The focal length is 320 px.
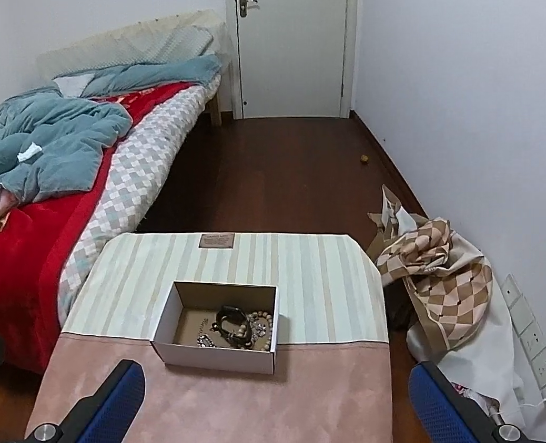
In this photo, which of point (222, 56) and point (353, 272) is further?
point (222, 56)

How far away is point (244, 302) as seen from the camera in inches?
21.12

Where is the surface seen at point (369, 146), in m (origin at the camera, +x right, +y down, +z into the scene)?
(0.665, -0.536, 2.161)

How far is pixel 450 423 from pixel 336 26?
2.62 metres

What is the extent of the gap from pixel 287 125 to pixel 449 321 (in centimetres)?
201.0

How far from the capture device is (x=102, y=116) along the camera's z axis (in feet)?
3.55

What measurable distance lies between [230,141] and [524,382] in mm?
2158

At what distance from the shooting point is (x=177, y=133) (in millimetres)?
1293

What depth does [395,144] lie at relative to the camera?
1747 mm

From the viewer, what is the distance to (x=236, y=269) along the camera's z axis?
63.5 cm

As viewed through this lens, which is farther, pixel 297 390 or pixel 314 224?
pixel 314 224

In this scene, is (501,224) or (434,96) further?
(434,96)

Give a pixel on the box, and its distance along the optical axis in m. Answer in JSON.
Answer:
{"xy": [221, 360], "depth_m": 0.441}

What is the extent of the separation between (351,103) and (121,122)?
78.14 inches

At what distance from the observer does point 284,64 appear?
2329 millimetres

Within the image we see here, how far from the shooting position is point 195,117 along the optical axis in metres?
1.53

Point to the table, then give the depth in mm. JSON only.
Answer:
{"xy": [236, 439], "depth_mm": 374}

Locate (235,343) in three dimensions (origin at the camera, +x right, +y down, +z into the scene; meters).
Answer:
(-0.062, 0.198, 0.499)

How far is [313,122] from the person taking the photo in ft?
8.24
